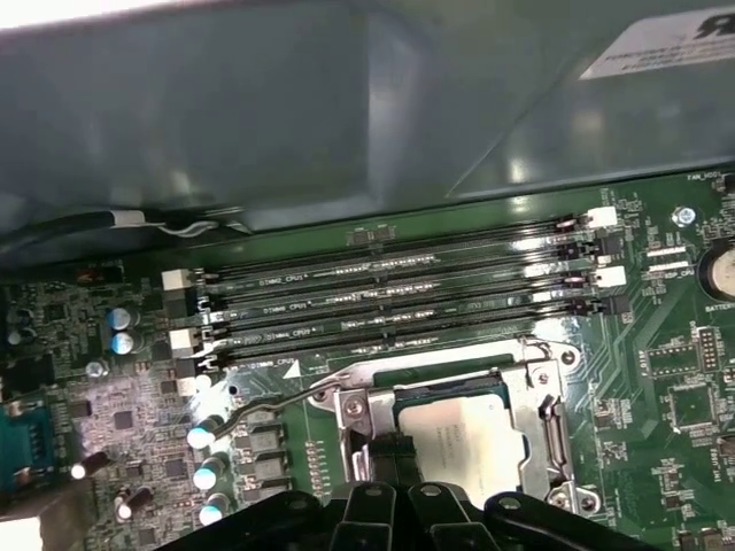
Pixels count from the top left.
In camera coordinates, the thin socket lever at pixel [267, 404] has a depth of 16.8 centimeters.
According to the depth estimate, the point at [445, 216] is 17.0 centimeters from the camera.
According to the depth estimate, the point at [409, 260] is 17.0 centimeters from the camera.
